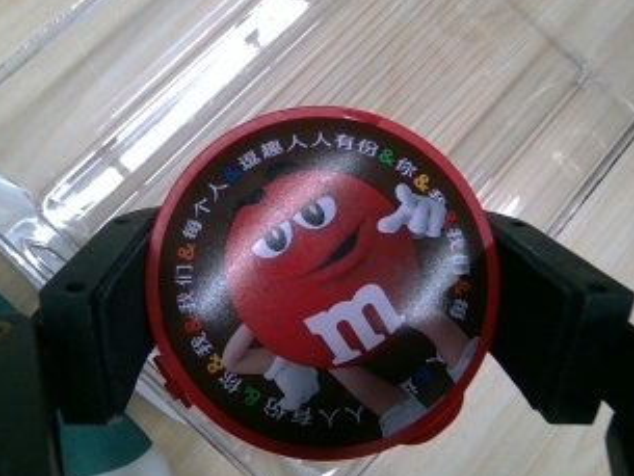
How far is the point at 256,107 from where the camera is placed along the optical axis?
221 mm

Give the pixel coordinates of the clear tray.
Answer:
(104, 123)

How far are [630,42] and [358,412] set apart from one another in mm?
291

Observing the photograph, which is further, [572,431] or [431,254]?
[572,431]

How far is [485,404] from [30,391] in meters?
0.217

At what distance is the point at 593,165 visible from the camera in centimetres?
25.3

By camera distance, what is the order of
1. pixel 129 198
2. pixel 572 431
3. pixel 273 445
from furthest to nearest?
pixel 572 431
pixel 129 198
pixel 273 445

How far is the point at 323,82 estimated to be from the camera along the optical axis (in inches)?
9.01

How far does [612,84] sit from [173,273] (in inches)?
10.95

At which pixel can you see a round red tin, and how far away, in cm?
(323,279), 7.9 cm

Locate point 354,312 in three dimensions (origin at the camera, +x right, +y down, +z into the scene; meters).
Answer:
(0.006, 0.013, 0.079)

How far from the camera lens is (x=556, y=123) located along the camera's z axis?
25.2 centimetres

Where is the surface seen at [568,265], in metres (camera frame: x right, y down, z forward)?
(0.043, 0.005, 0.080)

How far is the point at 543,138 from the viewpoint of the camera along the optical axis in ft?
0.817

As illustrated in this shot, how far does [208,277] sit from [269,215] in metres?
0.015

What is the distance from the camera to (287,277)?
0.079m

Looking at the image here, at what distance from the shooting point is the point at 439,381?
0.080m

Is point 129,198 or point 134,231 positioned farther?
point 129,198

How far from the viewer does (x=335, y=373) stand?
0.078 m
